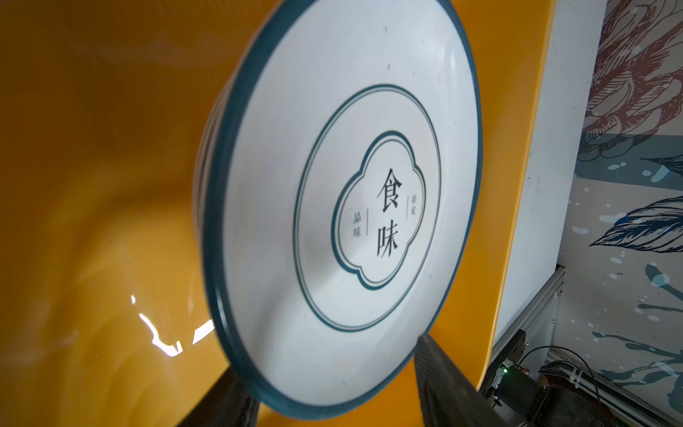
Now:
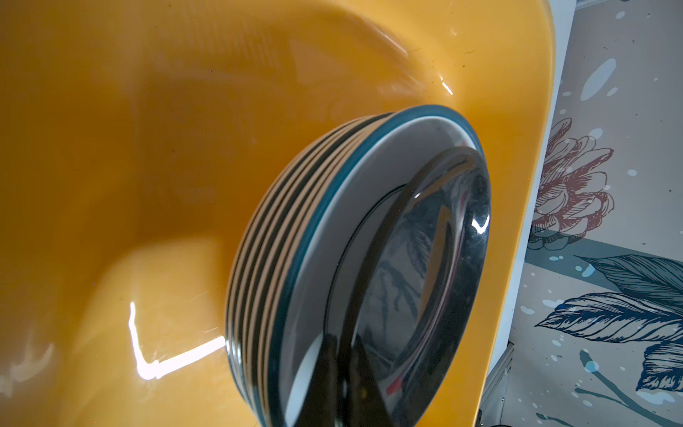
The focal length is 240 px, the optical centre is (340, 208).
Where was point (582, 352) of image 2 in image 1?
[648, 267]
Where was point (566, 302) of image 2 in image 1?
[629, 215]
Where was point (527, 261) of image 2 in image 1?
[579, 175]
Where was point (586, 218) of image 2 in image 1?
[659, 109]
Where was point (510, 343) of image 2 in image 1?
[560, 266]
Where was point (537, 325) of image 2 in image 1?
[592, 244]
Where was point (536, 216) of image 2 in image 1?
[590, 120]
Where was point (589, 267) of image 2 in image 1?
[661, 169]
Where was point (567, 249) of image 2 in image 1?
[632, 153]
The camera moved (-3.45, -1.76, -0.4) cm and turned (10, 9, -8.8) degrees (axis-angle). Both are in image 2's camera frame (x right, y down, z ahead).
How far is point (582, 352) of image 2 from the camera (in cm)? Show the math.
Match in image 1: (648, 267)
Lens distortion: small, but non-square pixels can throw off triangulation
Depth ≈ 51.6 cm
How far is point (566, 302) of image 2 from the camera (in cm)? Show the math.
Match in image 1: (629, 215)
Lens distortion: small
Without the rotation = (629, 215) rotated by (-10, -9, 8.8) degrees = (552, 290)
Parallax in x = 552 − 566 = -14 px
Pixels from centre = 552 − 340 = 212 px
Depth = (focal length × move right − pixels from centre × move ahead) ÷ parallax = (240 × (-3.45) − 212 × (-0.4)) ÷ (-14) = (-828 − (-84.8)) ÷ (-14) = -743.2 ÷ (-14) = 53.1 cm
